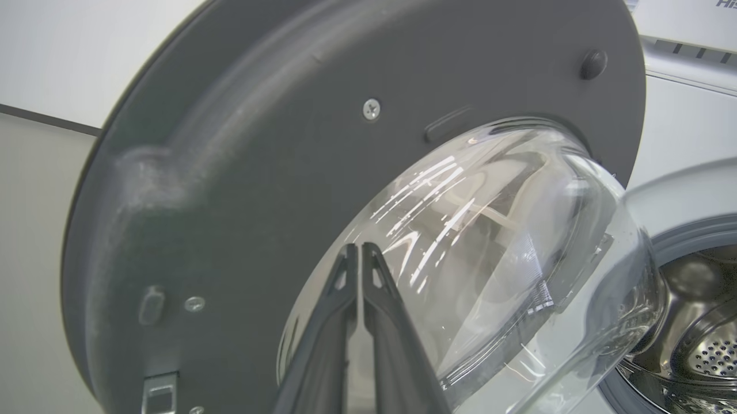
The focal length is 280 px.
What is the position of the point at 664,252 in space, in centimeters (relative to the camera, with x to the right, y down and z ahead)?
(31.8, 5.5, 29.4)

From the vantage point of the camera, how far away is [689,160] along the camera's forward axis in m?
0.27

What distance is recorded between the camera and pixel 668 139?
280 millimetres

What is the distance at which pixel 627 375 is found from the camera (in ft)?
1.13

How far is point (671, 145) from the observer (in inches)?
11.00

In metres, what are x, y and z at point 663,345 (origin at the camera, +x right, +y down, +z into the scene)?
(0.369, 0.181, 0.337)

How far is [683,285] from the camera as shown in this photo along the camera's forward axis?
0.31 meters

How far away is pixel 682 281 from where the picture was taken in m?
0.31

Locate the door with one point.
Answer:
[230,173]

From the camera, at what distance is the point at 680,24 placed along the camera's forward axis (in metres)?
0.26

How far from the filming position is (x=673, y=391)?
32.7 cm
